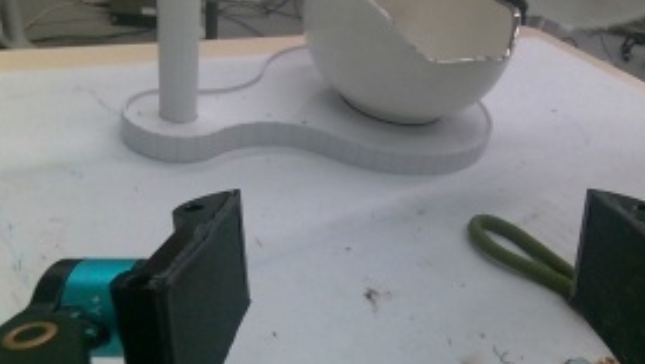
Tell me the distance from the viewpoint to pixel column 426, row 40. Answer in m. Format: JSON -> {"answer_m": 0.363}
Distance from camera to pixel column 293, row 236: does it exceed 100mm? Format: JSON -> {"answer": true}
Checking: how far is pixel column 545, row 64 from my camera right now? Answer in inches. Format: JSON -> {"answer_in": 22.2}
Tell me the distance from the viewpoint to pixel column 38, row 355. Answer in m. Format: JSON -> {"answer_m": 0.063}
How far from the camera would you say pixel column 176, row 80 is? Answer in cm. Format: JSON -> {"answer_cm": 27.8}
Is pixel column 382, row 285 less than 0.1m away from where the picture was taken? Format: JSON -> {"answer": false}
